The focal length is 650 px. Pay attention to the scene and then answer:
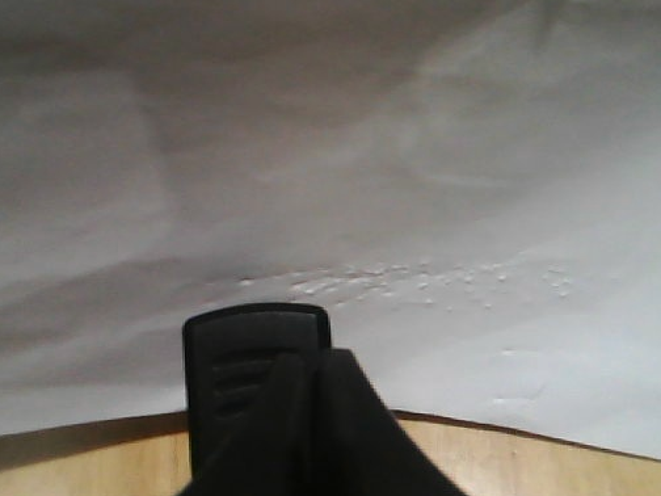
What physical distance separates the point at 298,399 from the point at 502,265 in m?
0.161

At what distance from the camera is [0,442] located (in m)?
0.220

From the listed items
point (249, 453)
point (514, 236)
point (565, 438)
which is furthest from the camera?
point (514, 236)

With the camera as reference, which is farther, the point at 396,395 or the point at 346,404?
the point at 396,395

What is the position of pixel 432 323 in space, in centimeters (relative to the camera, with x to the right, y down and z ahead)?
(3.6, 2.7, 23.5)

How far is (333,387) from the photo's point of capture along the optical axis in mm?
100

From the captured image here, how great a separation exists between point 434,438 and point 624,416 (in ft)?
0.203

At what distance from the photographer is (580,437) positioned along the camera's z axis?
215 mm

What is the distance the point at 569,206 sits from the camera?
0.249 meters

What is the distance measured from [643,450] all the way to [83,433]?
0.184 m

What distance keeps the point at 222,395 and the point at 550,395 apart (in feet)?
0.422

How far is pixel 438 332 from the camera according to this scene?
0.233m

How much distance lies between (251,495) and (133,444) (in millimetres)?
163

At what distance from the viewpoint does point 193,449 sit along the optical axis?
0.141 m

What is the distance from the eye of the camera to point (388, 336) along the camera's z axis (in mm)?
234

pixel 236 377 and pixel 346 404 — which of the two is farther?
pixel 236 377

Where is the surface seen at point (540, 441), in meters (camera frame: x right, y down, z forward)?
(0.068, 0.063, 0.215)

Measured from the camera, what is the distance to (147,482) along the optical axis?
0.218 meters

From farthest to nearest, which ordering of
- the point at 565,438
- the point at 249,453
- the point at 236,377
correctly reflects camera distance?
the point at 565,438, the point at 236,377, the point at 249,453

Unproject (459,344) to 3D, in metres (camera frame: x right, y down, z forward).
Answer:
(0.045, 0.034, 0.231)

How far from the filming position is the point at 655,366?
0.222 m

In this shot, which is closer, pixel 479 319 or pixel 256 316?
pixel 256 316

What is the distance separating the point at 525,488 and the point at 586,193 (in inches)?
4.37
